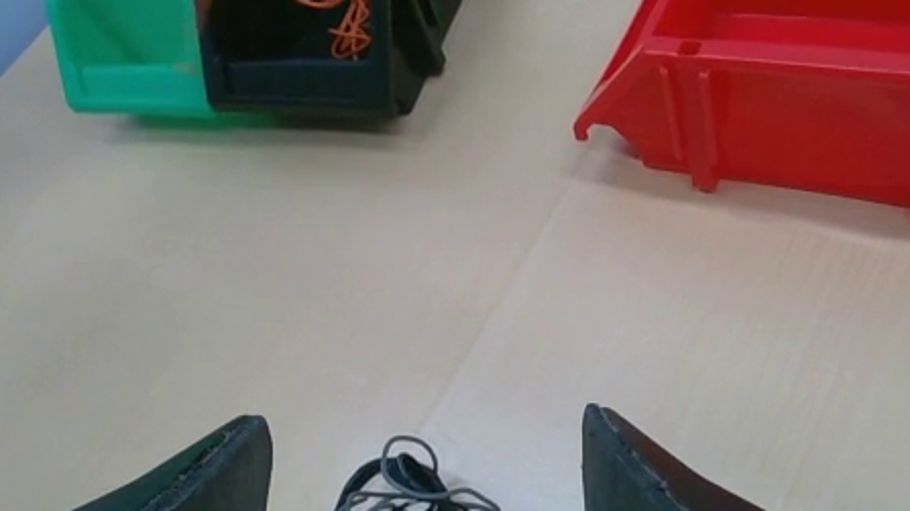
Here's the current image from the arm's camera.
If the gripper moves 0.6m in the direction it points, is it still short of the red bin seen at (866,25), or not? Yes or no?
No.

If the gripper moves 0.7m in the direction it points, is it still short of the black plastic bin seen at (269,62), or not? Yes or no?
No.

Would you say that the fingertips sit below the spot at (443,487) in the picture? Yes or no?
No.

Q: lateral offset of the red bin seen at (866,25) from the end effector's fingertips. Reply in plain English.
The TCP must translate sideways to align with the red bin seen at (866,25), by 0.192m to the right.

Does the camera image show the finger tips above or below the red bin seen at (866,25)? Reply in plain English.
The finger tips appear below the red bin seen at (866,25) in the camera image.

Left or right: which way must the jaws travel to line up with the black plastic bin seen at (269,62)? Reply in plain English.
With respect to the fingers, the black plastic bin seen at (269,62) is located on the left.

